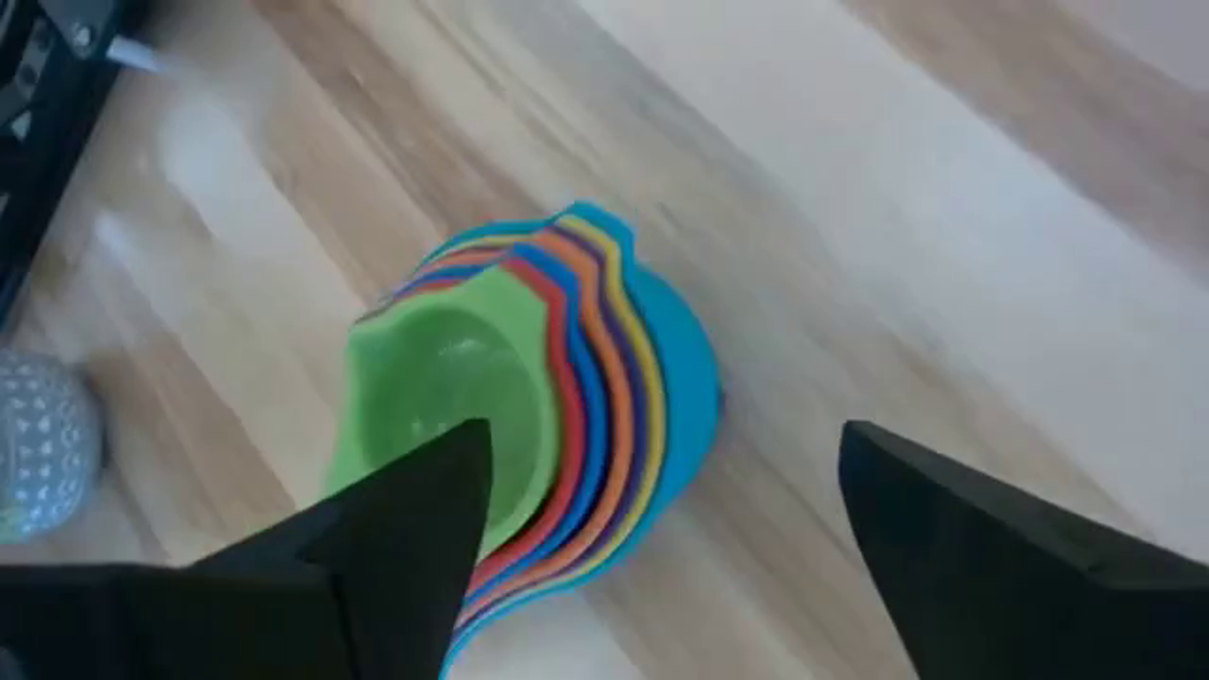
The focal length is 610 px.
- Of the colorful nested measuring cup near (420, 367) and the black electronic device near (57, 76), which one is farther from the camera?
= black electronic device
